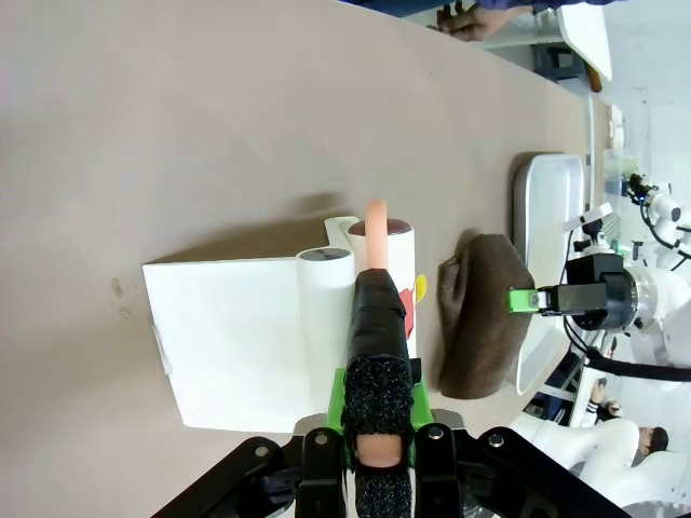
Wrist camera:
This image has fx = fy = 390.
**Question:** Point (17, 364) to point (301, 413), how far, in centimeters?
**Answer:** Approximately 15.7 centimeters.

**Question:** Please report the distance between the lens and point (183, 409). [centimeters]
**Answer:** Roughly 21.2 centimeters.

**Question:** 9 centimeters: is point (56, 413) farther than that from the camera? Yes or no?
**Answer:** yes

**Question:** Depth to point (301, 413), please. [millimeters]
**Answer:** Approximately 201 millimeters.

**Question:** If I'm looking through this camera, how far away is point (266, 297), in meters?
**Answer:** Its depth is about 0.186 meters.

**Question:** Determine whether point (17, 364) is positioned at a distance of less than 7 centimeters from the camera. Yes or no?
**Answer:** no

